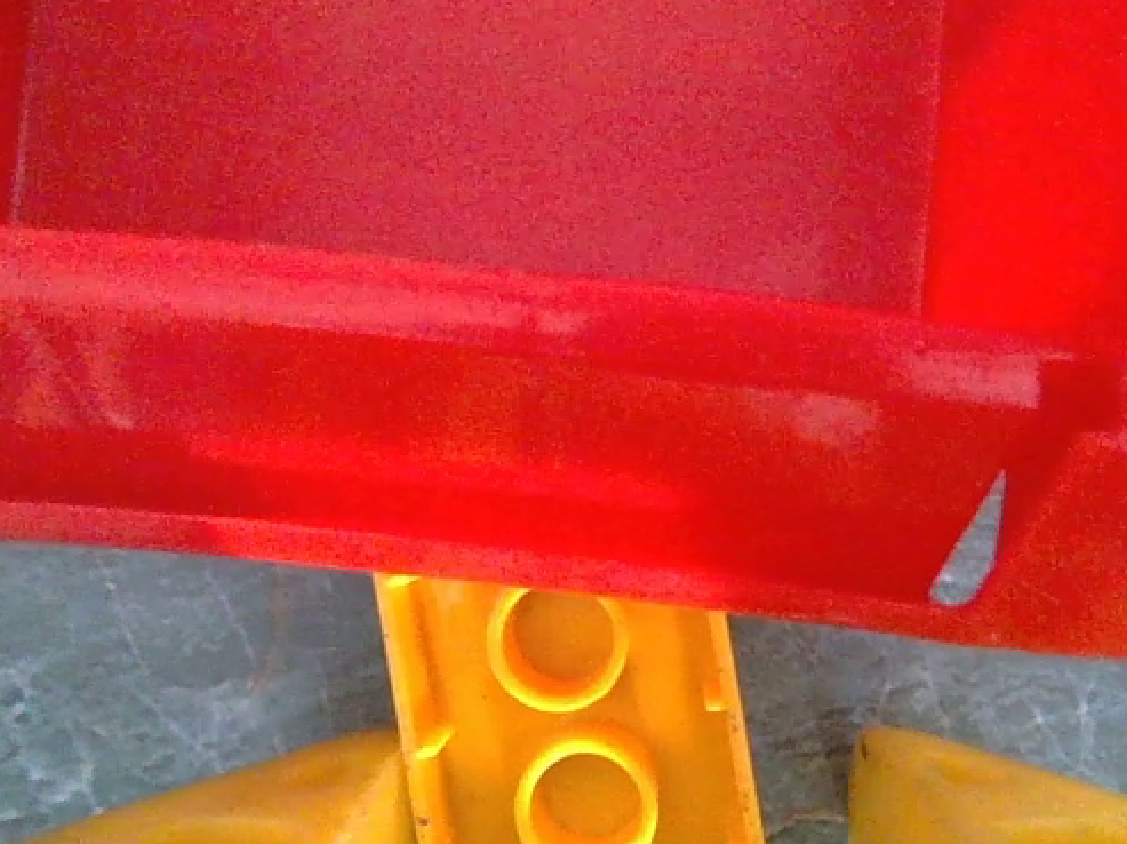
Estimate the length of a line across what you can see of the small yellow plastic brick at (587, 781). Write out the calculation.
True size ≈ 3.1 cm
Opposite edges: (415, 810), (747, 756)
Size in pixels = sqrt((747 - 415)^2 + (810 - 756)^2) = 336 px
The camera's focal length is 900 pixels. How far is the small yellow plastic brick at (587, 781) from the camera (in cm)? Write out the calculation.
Depth = focal length * true size / size in pixels = 900 * 3.1 / 336 = 8.3 cm
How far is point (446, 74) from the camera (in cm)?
9.7
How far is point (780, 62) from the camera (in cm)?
9.5
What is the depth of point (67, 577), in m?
0.10
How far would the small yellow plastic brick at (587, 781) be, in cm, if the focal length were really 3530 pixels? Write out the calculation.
Depth = focal length * true size / size in pixels = 3530 * 3.1 / 336 = 32.6 cm
